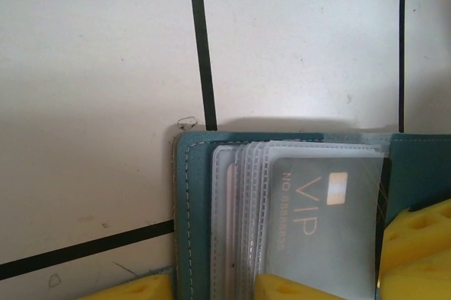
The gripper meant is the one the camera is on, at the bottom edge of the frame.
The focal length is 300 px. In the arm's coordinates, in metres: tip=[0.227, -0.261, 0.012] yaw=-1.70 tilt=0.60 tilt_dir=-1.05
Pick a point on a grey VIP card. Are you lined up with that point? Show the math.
Grey VIP card: at (323, 210)
Where the gripper would land if lowered straight down: (210, 287)
Gap right in the picture ≈ 0.038 m
Gap up in the picture ≈ 0.022 m
Picture right, in the arm's axes = (cos(yaw), sin(yaw)) = (cos(-1.70), sin(-1.70)) = (-0.129, -0.992)
Picture up, in the arm's axes = (-sin(yaw), cos(yaw)) = (0.992, -0.129)
Move = gap right × picture right + gap up × picture up = 0.038 × (-0.129, -0.992) + 0.022 × (0.992, -0.129) = (0.017, -0.041) m
New position = tip + move = (0.227, -0.261) + (0.017, -0.041) = (0.244, -0.302) m
Length of the move = √(0.017² + (-0.041)²) = 0.044 m
Lined up (within 0.02 m)? 0.044 ≥ 0.02, so no
